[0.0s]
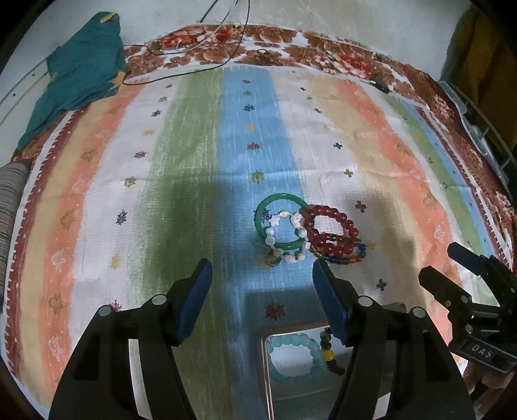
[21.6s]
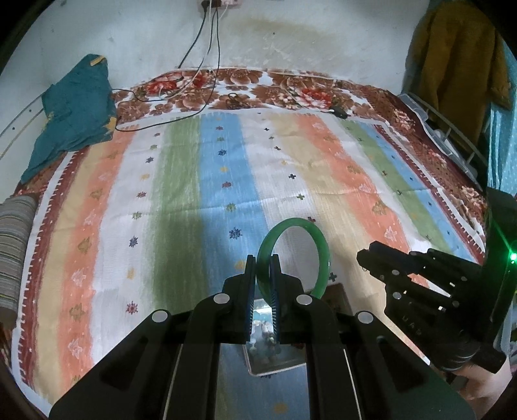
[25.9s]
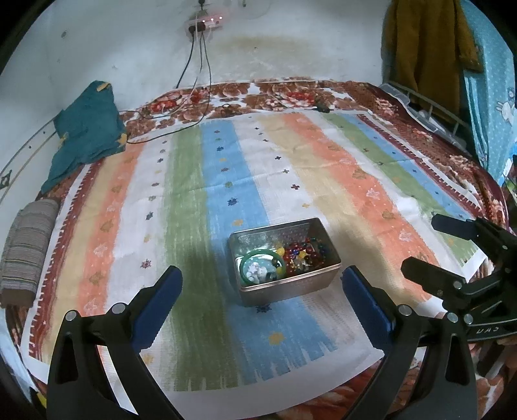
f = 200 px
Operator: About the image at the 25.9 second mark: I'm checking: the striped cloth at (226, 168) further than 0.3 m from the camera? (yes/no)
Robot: yes
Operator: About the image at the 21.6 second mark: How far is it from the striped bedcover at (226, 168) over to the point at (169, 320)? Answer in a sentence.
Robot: Taking depth into account, the striped bedcover at (226, 168) and the point at (169, 320) are 0.400 m apart.
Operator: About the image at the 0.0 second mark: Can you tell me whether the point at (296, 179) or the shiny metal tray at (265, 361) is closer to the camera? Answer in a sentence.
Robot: In the depth comparison of the point at (296, 179) and the shiny metal tray at (265, 361), the closer one is the shiny metal tray at (265, 361).
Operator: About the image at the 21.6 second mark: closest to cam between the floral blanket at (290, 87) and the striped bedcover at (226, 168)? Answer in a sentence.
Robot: In the depth comparison of the floral blanket at (290, 87) and the striped bedcover at (226, 168), the closer one is the striped bedcover.
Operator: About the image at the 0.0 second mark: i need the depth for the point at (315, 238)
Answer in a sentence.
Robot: From where the picture was taken, the point at (315, 238) is about 0.233 m away.
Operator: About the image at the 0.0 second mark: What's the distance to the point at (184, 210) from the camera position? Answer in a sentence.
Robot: The distance from the camera to the point at (184, 210) is 0.235 m.
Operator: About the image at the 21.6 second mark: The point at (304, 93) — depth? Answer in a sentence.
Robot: The point at (304, 93) lies at roughly 0.728 m from the camera.
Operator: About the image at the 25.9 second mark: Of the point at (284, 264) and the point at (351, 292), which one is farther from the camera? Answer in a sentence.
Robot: Ranking the point at (351, 292) and the point at (284, 264) by depth, the farther comes out as the point at (284, 264).
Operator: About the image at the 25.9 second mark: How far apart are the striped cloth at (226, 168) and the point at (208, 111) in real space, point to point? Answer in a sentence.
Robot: Taking depth into account, the striped cloth at (226, 168) and the point at (208, 111) are 0.449 m apart.
